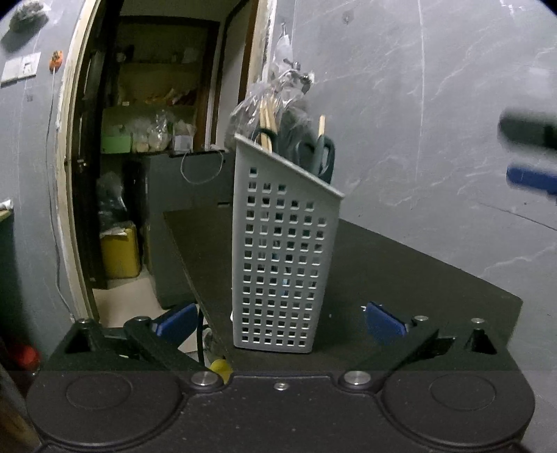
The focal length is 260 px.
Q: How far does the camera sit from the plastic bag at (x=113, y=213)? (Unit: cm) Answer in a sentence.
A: The plastic bag at (x=113, y=213) is at a depth of 152.9 centimetres.
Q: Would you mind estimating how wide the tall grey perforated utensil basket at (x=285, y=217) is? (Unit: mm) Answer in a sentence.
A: The tall grey perforated utensil basket at (x=285, y=217) is approximately 74 millimetres in width.
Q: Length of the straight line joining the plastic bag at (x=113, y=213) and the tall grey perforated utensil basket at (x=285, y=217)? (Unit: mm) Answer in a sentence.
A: The actual distance between the plastic bag at (x=113, y=213) and the tall grey perforated utensil basket at (x=285, y=217) is close to 1800 millimetres.
